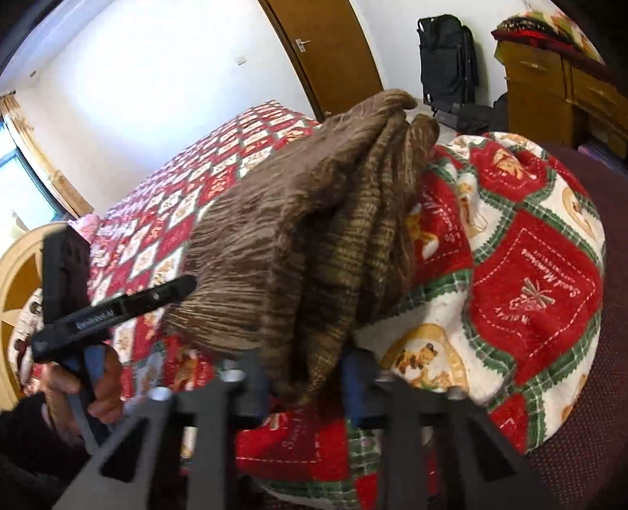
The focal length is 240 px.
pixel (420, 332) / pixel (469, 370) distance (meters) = 0.03
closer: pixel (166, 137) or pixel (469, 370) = pixel (469, 370)
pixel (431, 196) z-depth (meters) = 0.12
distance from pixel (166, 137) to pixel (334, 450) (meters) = 2.67
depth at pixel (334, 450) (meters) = 0.08
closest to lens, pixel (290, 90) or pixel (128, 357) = pixel (128, 357)
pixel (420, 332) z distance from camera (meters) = 0.10
